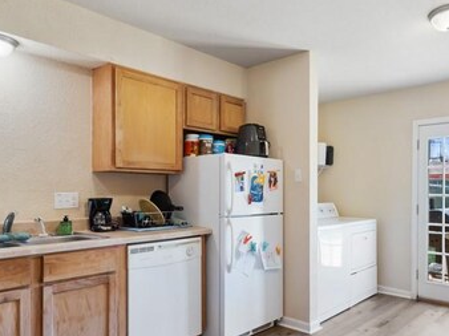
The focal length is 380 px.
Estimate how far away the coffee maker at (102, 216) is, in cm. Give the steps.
Opposite edges: (100, 197), (100, 231)
True size ≈ 25.2 cm
Apparent size = 231 − 197 = 34 px
Distance = focal length × true size ÷ apparent size = 380 × 25.2 ÷ 34 = 281.6 cm
